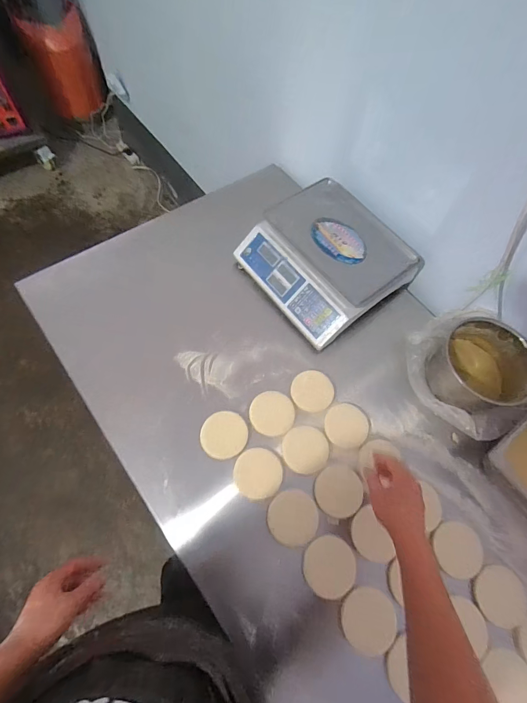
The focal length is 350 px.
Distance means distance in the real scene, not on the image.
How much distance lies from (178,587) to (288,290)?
25.11 inches

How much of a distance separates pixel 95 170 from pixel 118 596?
2239mm

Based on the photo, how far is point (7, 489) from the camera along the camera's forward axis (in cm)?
141.1

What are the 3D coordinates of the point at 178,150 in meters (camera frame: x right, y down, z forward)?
(-0.467, -1.103, 1.898)

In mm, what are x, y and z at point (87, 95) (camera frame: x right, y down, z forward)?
(-1046, -1521, 2055)

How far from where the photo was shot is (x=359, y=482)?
693 mm

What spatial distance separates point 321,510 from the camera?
0.678 m

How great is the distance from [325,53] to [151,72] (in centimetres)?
91.4

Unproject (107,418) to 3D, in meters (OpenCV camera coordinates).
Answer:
(-0.316, 0.135, 0.703)

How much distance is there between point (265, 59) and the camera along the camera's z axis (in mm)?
1496

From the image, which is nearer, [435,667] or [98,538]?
[435,667]

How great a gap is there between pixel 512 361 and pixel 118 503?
4.659 ft

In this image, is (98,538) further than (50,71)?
No

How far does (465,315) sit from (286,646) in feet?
2.522

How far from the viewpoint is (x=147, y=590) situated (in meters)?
1.256

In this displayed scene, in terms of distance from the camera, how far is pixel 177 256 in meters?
0.997

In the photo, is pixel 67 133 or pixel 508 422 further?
pixel 67 133

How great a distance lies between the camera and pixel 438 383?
785 mm

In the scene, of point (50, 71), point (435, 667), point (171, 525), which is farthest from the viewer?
point (50, 71)

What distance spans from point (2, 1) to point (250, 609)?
2.581 metres

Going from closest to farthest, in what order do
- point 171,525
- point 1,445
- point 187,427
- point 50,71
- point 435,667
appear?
1. point 435,667
2. point 171,525
3. point 187,427
4. point 1,445
5. point 50,71

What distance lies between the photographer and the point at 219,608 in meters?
0.608

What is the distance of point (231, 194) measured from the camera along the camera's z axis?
3.229ft
